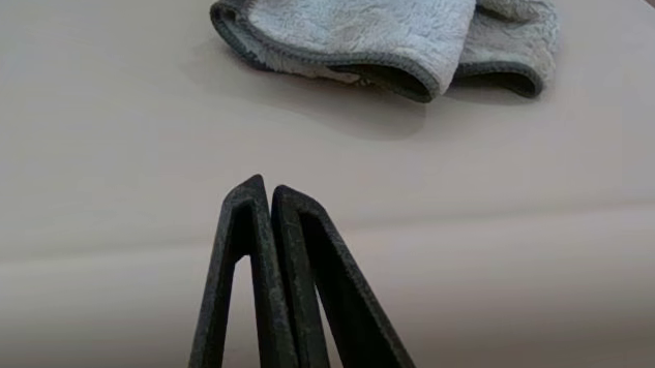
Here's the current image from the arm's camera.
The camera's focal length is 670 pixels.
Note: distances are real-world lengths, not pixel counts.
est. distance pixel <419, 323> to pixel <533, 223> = 5.4 centimetres
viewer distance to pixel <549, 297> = 22.5 centimetres
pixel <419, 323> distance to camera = 21.4 centimetres
